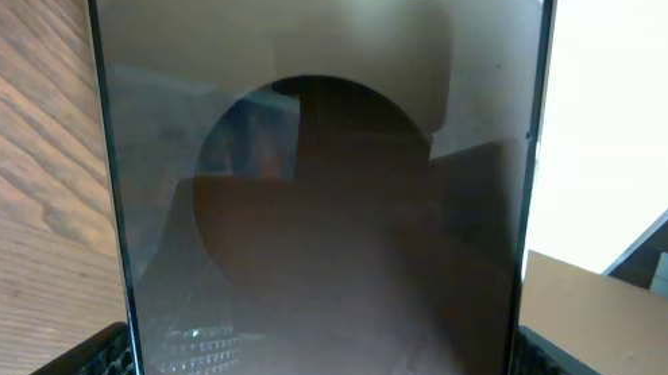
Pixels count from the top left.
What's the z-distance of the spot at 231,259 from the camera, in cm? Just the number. 8.7
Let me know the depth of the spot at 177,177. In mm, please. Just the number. 82
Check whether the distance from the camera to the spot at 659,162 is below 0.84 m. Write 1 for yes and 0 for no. 1
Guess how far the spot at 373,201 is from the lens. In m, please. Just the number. 0.084
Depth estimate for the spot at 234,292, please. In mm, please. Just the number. 88
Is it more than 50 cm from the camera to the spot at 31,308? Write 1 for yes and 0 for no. 0
